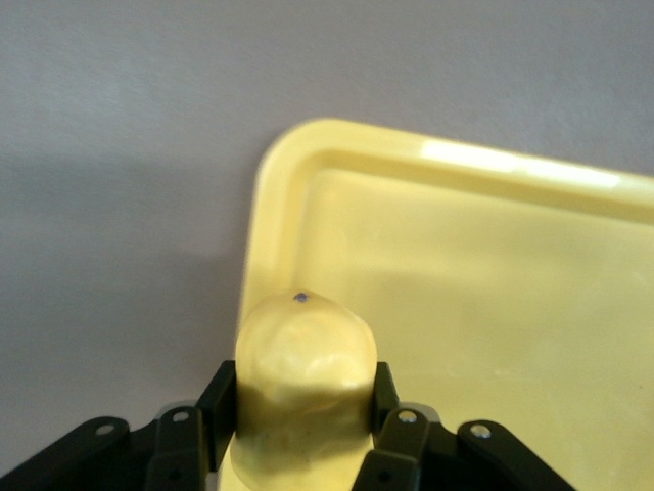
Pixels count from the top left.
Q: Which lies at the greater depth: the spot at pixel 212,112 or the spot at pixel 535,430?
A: The spot at pixel 535,430
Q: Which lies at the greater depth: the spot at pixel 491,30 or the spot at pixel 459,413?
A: The spot at pixel 459,413
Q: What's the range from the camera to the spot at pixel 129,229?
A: About 9.2 inches
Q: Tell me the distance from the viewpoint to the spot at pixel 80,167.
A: About 9.0 inches
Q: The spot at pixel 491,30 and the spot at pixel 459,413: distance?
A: About 9.1 inches
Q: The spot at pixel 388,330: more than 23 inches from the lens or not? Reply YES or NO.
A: NO
